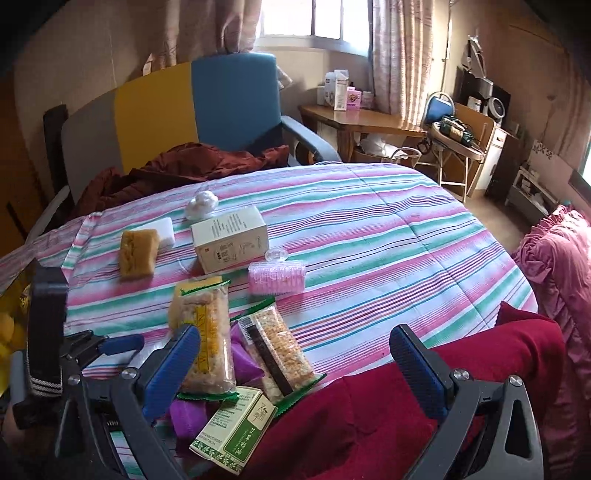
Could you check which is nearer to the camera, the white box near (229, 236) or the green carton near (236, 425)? The green carton.
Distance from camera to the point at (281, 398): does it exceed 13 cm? Yes.
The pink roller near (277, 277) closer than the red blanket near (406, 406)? No.
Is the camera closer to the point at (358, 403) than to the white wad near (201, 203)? Yes.
